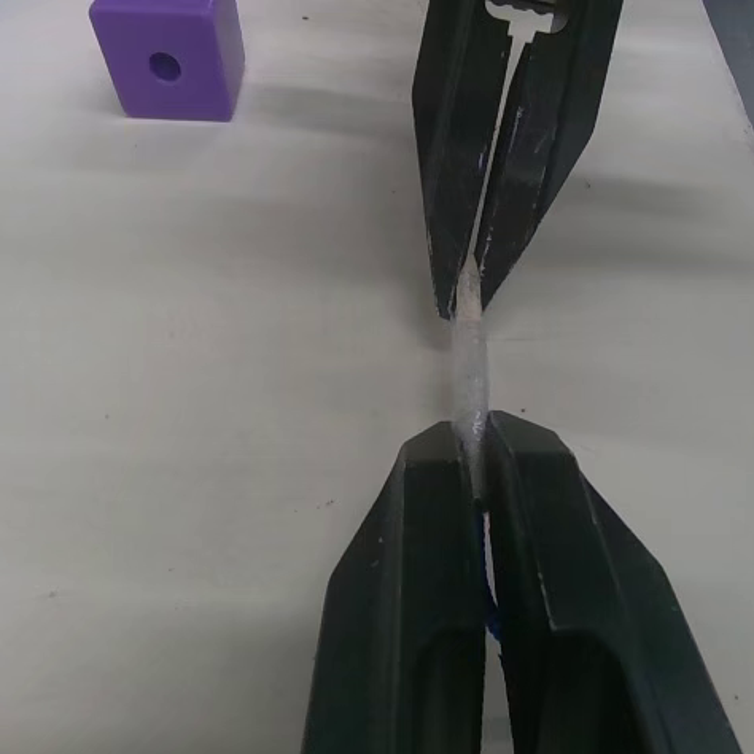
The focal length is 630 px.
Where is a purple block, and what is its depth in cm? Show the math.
Location: (174, 51)
Edges: (107, 60), (244, 60)
Apparent size = 244 - 107 = 137 px
Actual size: about 3.5 cm
Depth = focal length * actual size / apparent size = 630 * 3.5 / 137 = 16.1 cm
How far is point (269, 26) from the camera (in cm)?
19.5
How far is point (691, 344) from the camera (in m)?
0.135
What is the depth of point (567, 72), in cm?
11.1
